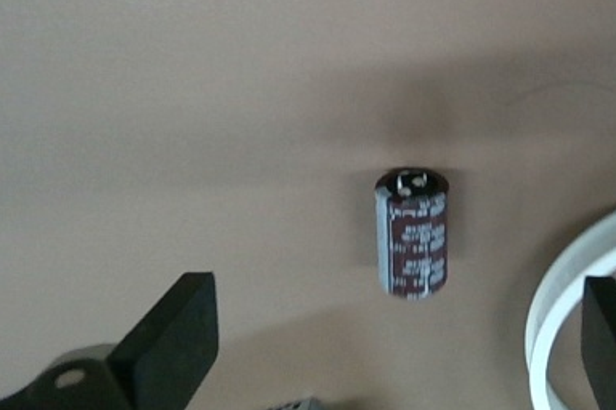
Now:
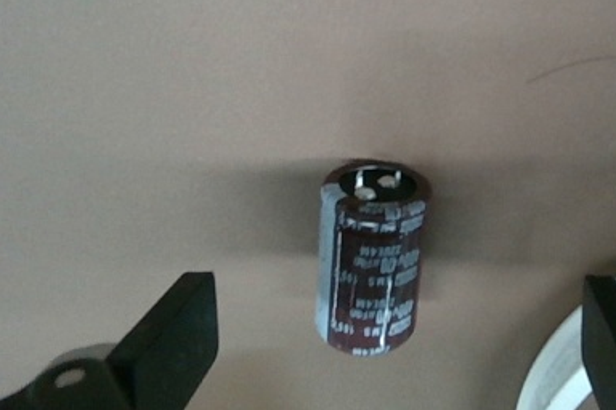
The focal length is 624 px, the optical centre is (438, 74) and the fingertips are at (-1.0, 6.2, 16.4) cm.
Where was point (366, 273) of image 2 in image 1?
[411, 243]
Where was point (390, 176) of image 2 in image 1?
[420, 178]
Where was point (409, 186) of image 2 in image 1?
[433, 183]
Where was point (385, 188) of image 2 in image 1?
[417, 186]
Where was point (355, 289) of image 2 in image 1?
[404, 255]
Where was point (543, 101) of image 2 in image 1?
[519, 117]
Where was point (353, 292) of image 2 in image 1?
[403, 257]
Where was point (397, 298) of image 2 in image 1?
[432, 258]
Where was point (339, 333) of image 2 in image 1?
[396, 285]
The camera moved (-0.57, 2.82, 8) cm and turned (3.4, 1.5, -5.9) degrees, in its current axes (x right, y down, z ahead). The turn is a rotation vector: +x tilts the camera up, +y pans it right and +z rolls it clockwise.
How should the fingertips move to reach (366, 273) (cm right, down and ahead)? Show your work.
Match in image 1: (411, 243)
Lens distortion: small
Corrected for the turn = (411, 243) rotated by (-3.4, -1.5, 5.9) degrees = (374, 279)
Shift in x = 374 - 366 = 8 px, too small to triangulate
Depth by eye: about 16.5 cm
Right of the camera = (x - centre x) * depth / focal length = (366 - 438) * 16.5 / 624 = -1.9 cm
Down from the camera = (y - centre y) * depth / focal length = (273 - 74) * 16.5 / 624 = 5.3 cm
From the fingertips = (right, down, depth) - fingertips = (-1.9, 5.3, 16.5) - (-1.0, 6.2, 16.4) = (-0.9, -0.9, 0.1) cm
Between the fingers? yes
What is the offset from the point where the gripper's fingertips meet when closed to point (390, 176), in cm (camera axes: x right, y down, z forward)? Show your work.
Match in image 1: (420, 178)
Lens distortion: small
Corrected for the turn = (420, 178) rotated by (-3.4, -1.5, 5.9) degrees = (391, 213)
Shift in y = 213 - 176 = 37 px
Pixels from centre = 213 - 74 = 139 px
Depth = (focal length * move down - pixels from centre * move ahead) / shift = (624 * 2.82 - 139 * 8) / 37 = (1759.68 - 1112) / 37 = 647.68 / 37 = 17.5 cm
Right of the camera = (x - centre x) * depth / focal length = (390 - 438) * 17.5 / 624 = -1.3 cm
Down from the camera = (y - centre y) * depth / focal length = (176 - 74) * 17.5 / 624 = 2.9 cm
From the fingertips = (right, down, depth) - fingertips = (-1.3, 2.9, 17.5) - (-1.0, 6.2, 16.4) = (-0.3, -3.3, 1.1) cm
Between the fingers? no
